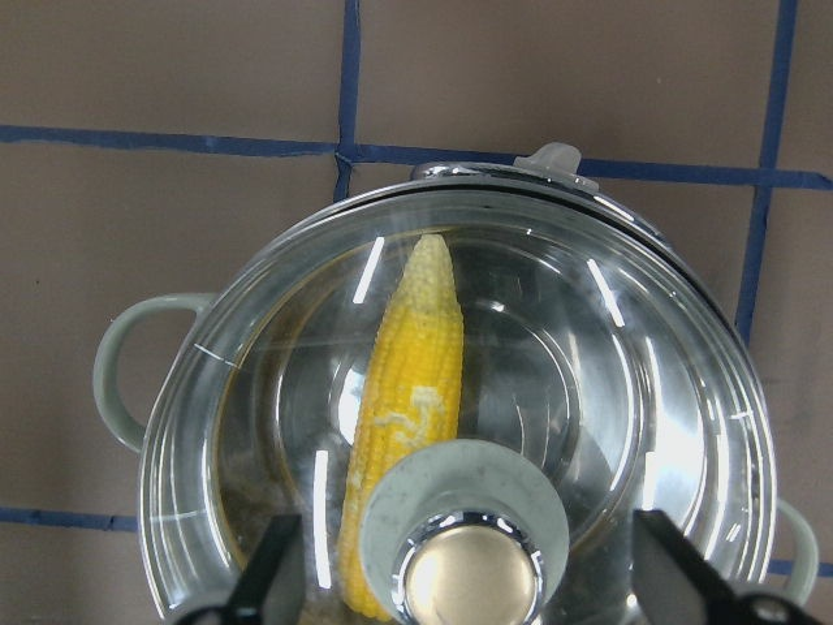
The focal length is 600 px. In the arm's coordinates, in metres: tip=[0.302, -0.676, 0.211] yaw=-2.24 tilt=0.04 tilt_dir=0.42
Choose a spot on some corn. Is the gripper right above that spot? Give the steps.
Corn: pixel (409, 409)
Spot straight below the gripper: (464, 521)
Error right in the picture: about -0.021 m
Error up in the picture: about 0.007 m
Picture right, in the arm's axes = (cos(yaw), sin(yaw)) = (cos(-2.24), sin(-2.24)) = (-0.620, -0.784)
Picture up, in the arm's axes = (-sin(yaw), cos(yaw)) = (0.784, -0.620)
Move = error right * picture right + error up * picture up = -0.021 * (-0.620, -0.784) + 0.007 * (0.784, -0.620) = (0.019, 0.012) m
Goal = tip + move = (0.302, -0.676) + (0.019, 0.012) = (0.321, -0.664) m
Length of the move = sqrt(0.019^2 + 0.012^2) = 0.022 m
Lined up (within 0.02 m)? 0.022 >= 0.02, so no
